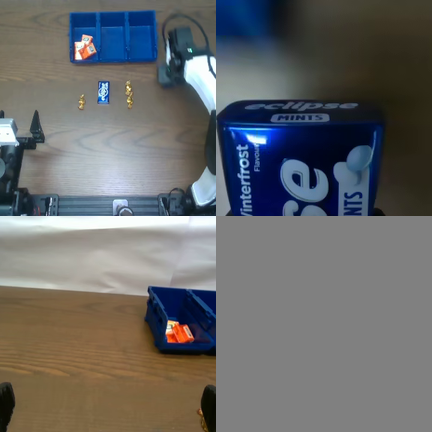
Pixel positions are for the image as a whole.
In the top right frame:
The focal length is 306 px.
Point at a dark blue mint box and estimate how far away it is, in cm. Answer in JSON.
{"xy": [303, 190], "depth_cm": 6.6}
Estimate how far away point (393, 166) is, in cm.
16.8
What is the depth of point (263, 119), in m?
0.07
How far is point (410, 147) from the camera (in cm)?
16.7
